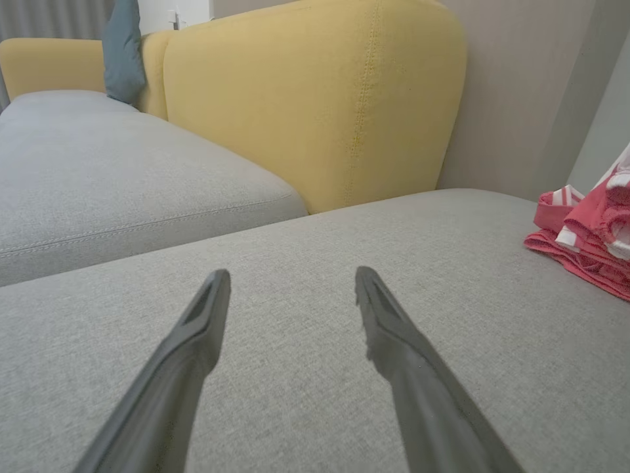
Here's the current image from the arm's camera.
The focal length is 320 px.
Which is farther away in this picture, the surface at 373,306 or the surface at 616,46? -> the surface at 616,46
depth of the surface at 229,135
Roughly is fine. Say it as you would aloud. -> eighty-nine centimetres
The surface at 375,442 and the surface at 29,202: which is further from the camera? -> the surface at 29,202
Between the surface at 77,72 and the surface at 341,213, which is nearer the lens? -> the surface at 341,213
I'd like to know the distance between the surface at 229,135 and the surface at 375,442. Roughly is fine. Say it as you would aloud. -> eighty-seven centimetres
